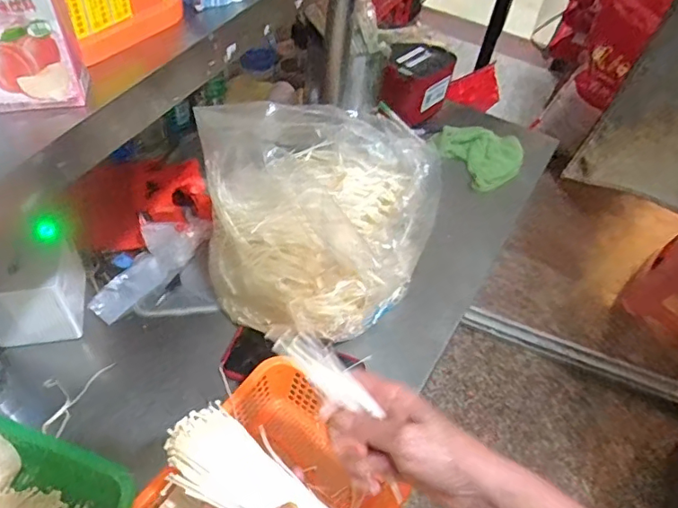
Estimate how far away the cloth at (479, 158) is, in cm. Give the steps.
Edge pixels: (431, 143), (521, 143)
True size ~ 15.2 cm
Apparent size = 521 - 431 = 90 px
Focal length ~ 530 px
Distance from the camera = focal length * true size / apparent size = 530 * 15.2 / 90 = 89.5 cm
